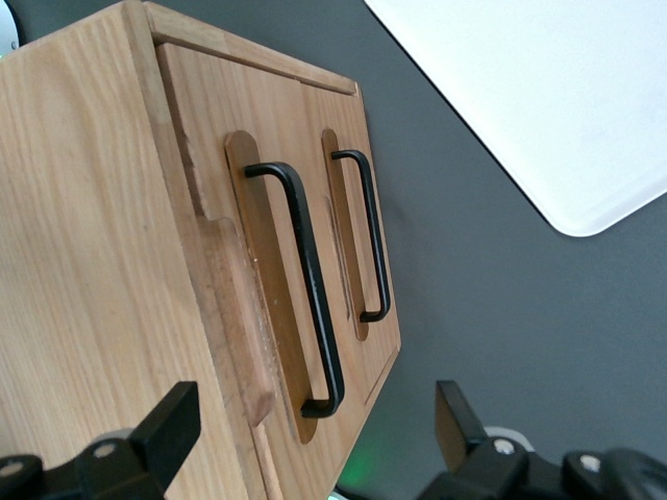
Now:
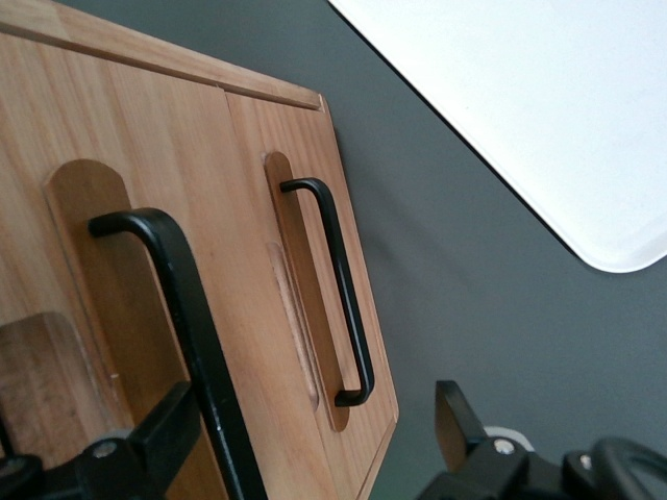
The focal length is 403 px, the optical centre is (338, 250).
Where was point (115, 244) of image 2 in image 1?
[254, 183]
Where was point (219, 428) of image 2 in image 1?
[316, 292]
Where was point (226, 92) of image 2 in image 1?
[301, 83]
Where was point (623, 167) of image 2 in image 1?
[588, 156]
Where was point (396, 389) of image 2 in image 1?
[400, 325]
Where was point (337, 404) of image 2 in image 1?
[361, 320]
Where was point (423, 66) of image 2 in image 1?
[442, 65]
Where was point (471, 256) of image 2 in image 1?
[468, 220]
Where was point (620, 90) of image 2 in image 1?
[590, 96]
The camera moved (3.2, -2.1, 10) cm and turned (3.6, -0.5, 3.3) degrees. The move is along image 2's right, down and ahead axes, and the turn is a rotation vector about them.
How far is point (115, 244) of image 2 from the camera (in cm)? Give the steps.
In image 1: (254, 183)
Lens distortion: small
With the camera's turn undone = (254, 183) rotated by (-3.6, 0.5, -3.3) degrees = (255, 214)
Disparity in x = 255 - 115 = 140 px
Pixels from centre = 255 - 338 = -83 px
Depth = (focal length · move right - pixels from centre · move ahead) / disparity = (403 · 3.2 - (-83) · 10) / 140 = (1289.6 - (-830)) / 140 = 2119.6 / 140 = 15.1 cm
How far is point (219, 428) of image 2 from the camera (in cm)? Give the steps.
In image 1: (316, 292)
Lens distortion: small
With the camera's turn undone = (316, 292) rotated by (-3.6, 0.5, -3.3) degrees = (323, 319)
Disparity in y = 319 - 428 = -109 px
Pixels from centre = 319 - 250 = 69 px
Depth = (focal length · move down - pixels from centre · move ahead) / disparity = (403 · (-2.1) - 69 · 10) / (-109) = (-846.3 - 690) / (-109) = -1536.3 / (-109) = 14.1 cm
